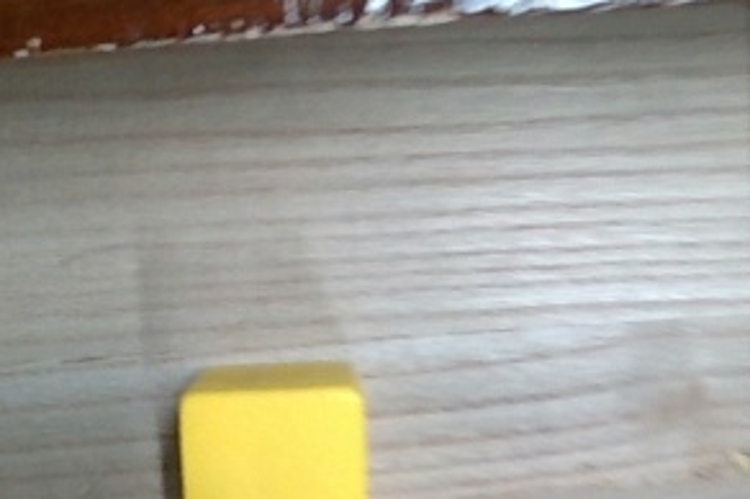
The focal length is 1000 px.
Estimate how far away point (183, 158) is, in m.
0.303
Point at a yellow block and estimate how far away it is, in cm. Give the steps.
Position in the image: (273, 438)
Endpoints: (184, 469), (366, 462)
Span in the image = √((366 − 184)² + (469 − 462)²) = 182 px
True span ≈ 4.9 cm
Depth = focal length × true span / span in the image = 1000 × 4.9 / 182 = 26.9 cm
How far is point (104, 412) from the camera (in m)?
0.311
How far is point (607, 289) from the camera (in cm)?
32.0
